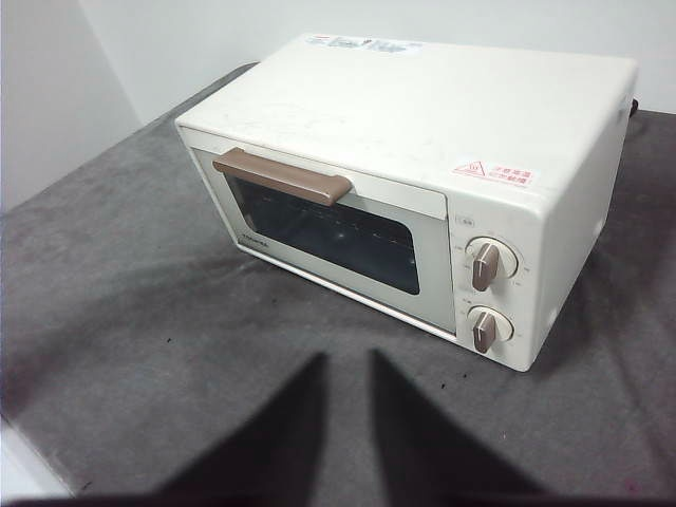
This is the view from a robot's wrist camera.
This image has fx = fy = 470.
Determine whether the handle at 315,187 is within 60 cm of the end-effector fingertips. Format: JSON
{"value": true}
